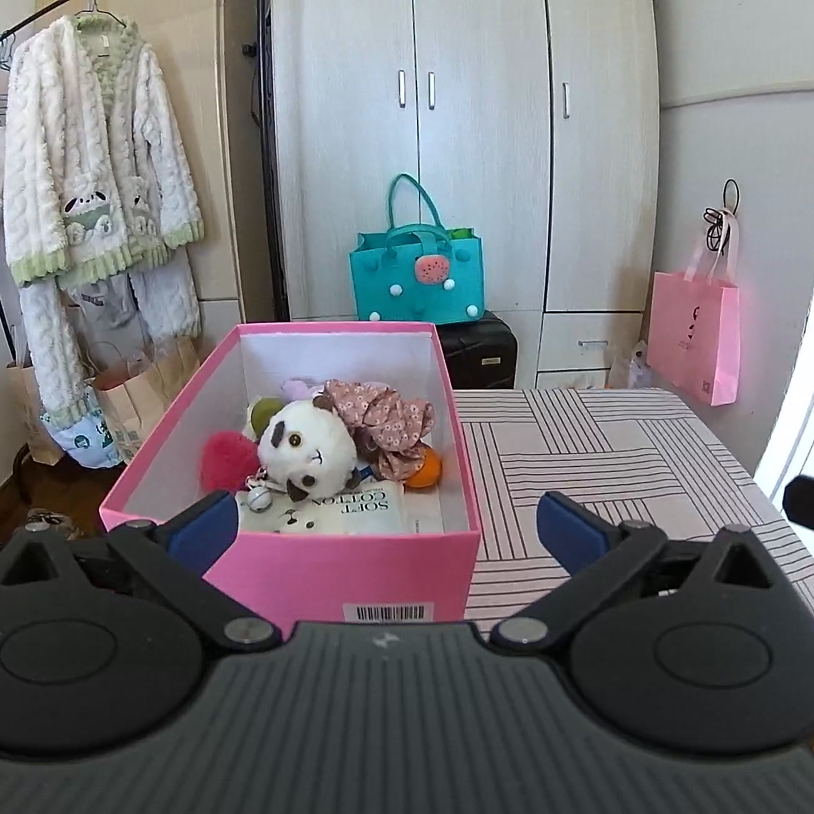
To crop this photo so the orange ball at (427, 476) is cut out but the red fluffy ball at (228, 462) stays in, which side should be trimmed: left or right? right
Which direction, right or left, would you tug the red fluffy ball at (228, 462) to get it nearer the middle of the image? right
